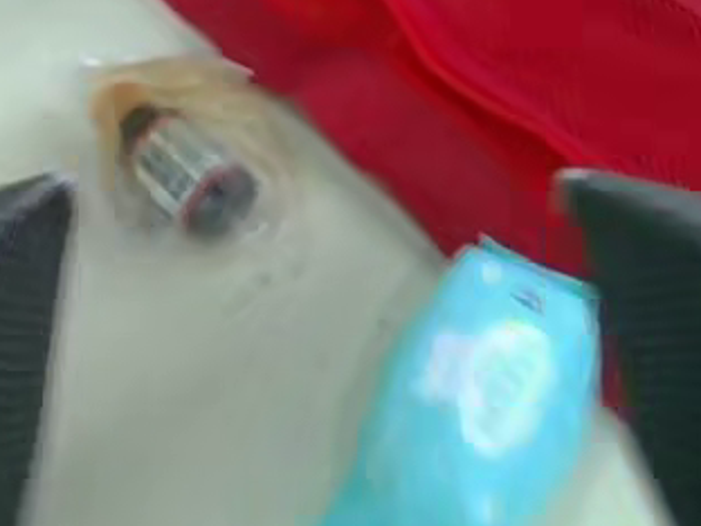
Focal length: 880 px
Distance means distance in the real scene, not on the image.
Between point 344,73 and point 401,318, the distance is 9.3 cm.
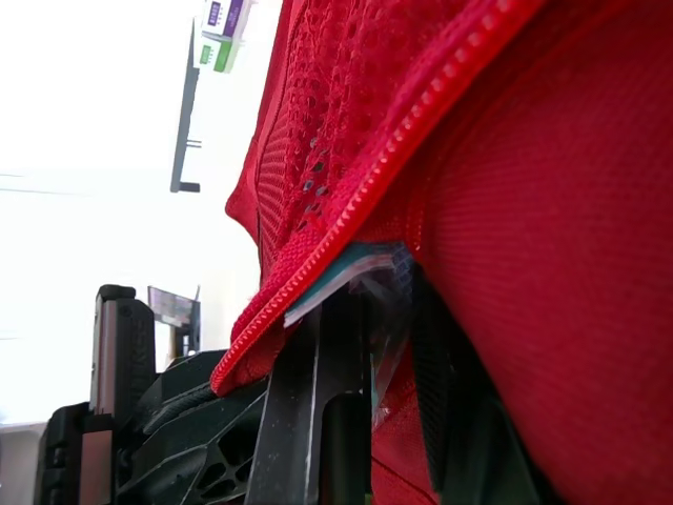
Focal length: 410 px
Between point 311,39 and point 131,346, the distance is 11.1 cm.
